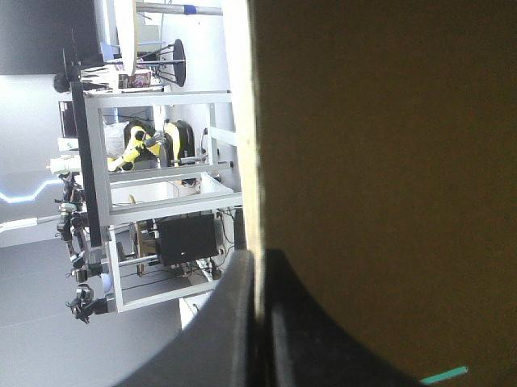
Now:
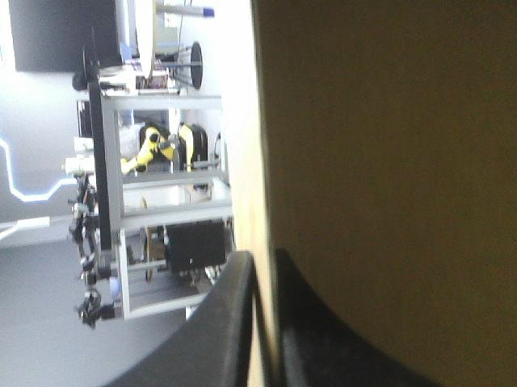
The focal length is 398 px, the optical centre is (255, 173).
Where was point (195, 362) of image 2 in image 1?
on the gripper
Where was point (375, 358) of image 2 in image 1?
on the gripper
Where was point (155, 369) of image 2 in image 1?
on the gripper
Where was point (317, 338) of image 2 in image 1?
on the gripper
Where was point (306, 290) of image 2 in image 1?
on the gripper
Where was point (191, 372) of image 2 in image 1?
on the gripper
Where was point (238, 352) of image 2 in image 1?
on the gripper
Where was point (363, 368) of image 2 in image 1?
on the gripper
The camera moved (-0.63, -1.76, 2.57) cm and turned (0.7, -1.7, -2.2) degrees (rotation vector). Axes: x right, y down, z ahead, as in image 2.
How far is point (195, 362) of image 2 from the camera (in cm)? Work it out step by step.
Same point in image 1: it moves with the camera, so can't triangulate
Estimated depth ≈ 6.5 cm
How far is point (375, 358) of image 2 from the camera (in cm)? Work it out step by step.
Same point in image 1: it moves with the camera, so can't triangulate
Estimated depth ≈ 6.5 cm
